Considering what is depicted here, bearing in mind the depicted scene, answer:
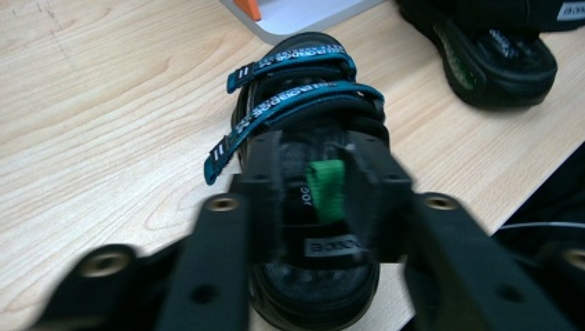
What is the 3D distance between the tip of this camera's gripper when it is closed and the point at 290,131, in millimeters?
33

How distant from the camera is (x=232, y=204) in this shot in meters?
0.078

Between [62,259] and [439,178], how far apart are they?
23.7cm

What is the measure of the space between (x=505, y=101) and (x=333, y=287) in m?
0.193

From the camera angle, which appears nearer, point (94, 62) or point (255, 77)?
point (255, 77)

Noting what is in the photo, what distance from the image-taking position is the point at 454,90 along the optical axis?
0.242 metres

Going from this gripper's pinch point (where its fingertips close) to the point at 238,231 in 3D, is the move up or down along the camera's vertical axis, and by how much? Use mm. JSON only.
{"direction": "down", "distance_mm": 19}

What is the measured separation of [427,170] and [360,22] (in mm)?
166

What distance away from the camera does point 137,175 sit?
0.196 metres

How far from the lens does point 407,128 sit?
0.225 meters

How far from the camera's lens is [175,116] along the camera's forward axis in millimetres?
223

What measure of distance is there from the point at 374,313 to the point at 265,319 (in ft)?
0.194

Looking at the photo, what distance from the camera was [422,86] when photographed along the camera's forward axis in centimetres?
24.9

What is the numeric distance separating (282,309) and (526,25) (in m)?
0.230

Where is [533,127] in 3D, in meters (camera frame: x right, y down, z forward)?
(0.187, -0.030, 0.231)

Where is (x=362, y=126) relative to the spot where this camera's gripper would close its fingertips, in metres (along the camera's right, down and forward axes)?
(0.028, -0.014, 0.033)

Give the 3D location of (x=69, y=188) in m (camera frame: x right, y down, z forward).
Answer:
(-0.143, 0.014, 0.190)

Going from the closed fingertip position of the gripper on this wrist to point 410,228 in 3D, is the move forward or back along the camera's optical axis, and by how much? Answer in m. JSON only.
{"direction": "back", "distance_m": 0.030}

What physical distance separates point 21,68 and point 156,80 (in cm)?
11.1

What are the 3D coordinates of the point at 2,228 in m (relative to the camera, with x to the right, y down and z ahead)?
(-0.171, 0.037, 0.175)

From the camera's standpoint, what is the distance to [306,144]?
13.4 cm

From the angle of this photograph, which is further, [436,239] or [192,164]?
[192,164]

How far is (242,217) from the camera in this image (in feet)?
0.237

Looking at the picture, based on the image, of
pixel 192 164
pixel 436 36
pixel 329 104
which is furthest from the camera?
pixel 436 36

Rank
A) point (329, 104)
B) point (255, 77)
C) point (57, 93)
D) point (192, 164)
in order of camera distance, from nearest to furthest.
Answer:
point (329, 104) < point (255, 77) < point (192, 164) < point (57, 93)

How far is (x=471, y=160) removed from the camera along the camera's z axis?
8.38 inches
